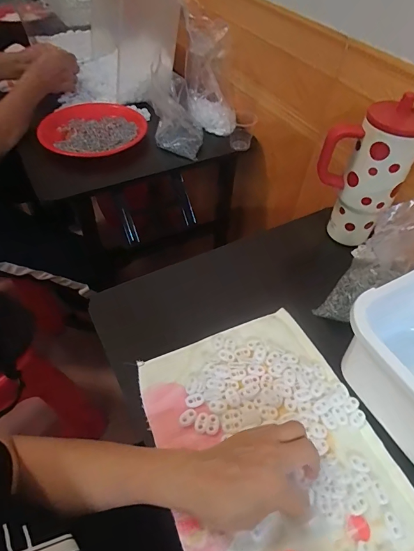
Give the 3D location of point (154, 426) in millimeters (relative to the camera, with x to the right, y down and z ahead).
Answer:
(-59, 172, 412)

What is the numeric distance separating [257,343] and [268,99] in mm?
623

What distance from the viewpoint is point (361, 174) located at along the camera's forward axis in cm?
53.0

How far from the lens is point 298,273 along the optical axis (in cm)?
71.5

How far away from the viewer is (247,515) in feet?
1.029

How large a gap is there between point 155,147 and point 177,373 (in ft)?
1.863

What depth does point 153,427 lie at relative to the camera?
1.349 ft

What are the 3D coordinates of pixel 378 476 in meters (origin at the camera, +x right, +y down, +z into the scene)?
(0.183, 0.215, 0.386)

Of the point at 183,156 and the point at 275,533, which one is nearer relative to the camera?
the point at 275,533

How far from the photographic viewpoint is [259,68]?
802mm

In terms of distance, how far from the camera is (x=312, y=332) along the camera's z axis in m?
0.739

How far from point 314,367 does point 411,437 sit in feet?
0.406

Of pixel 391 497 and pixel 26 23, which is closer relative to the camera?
pixel 391 497

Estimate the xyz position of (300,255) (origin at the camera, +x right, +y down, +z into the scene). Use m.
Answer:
(0.180, -0.039, 0.697)

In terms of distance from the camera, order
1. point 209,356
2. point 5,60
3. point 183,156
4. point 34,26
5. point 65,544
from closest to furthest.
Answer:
point 65,544 → point 209,356 → point 183,156 → point 5,60 → point 34,26

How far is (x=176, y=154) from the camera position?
2.643ft

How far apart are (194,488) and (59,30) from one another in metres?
1.592

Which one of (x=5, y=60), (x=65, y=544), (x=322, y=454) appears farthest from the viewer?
(x=5, y=60)

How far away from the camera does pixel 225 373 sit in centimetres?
45.0

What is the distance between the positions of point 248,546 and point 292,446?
10.4 centimetres

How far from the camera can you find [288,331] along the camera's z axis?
0.509 m

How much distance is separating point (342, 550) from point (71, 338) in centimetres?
124.1

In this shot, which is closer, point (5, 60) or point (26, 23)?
point (5, 60)
